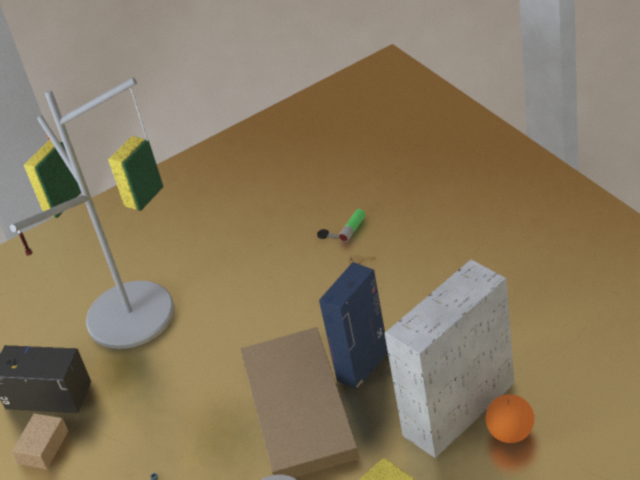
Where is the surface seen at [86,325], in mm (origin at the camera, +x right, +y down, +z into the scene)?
(-375, 137, 2022)

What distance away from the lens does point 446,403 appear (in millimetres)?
1694

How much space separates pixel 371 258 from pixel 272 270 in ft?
0.538

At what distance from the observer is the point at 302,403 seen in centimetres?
181.1

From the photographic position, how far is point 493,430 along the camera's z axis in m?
1.711

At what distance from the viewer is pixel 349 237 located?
6.834ft

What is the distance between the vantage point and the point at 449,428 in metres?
1.729

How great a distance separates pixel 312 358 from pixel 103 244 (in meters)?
0.365

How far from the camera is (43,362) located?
74.07 inches

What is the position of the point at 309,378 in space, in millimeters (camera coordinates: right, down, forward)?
(-15, 203, 1844)

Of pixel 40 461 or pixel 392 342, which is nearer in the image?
pixel 392 342

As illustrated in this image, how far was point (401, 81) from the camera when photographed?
239.7 cm

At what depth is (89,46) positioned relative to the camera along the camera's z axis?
3.872 metres

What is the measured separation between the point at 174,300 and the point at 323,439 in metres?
0.420

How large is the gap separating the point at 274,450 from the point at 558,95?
142.5cm

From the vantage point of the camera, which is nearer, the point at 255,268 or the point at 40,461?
the point at 40,461

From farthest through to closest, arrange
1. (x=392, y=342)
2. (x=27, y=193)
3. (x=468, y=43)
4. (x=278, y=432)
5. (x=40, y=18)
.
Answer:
(x=40, y=18), (x=468, y=43), (x=27, y=193), (x=278, y=432), (x=392, y=342)
